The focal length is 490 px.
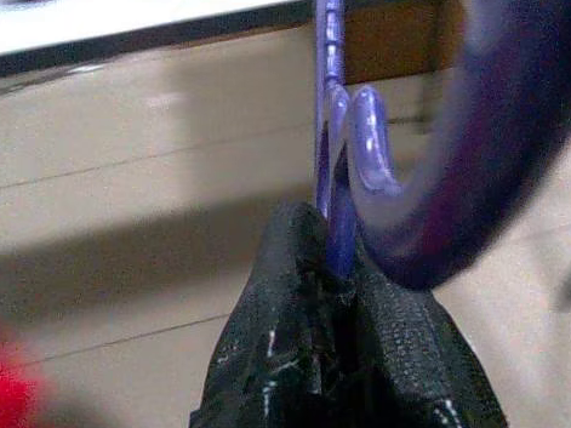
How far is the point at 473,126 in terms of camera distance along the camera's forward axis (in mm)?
60

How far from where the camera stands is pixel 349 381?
65 mm

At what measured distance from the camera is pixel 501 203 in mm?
61

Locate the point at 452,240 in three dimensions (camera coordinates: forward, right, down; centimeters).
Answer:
(6.1, 2.1, 0.3)

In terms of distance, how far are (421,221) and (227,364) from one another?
1.20 inches

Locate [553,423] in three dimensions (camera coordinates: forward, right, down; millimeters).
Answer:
(776, 417, 326)

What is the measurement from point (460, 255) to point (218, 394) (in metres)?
0.034

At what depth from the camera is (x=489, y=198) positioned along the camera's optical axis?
60 millimetres

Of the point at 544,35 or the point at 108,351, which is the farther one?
the point at 108,351

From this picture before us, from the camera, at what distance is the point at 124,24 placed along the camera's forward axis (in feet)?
0.977

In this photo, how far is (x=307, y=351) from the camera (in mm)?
61

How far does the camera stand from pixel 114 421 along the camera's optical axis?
2.816 ft

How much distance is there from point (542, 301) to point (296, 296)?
0.960 meters

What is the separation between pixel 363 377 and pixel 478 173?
30 millimetres

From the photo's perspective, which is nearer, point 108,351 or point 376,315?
point 376,315

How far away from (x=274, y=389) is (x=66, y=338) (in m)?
1.029

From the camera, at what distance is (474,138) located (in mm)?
60

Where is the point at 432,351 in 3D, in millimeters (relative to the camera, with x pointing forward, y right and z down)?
(62, 18, 17)

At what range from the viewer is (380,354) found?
6.2 cm

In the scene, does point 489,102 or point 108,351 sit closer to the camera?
point 489,102
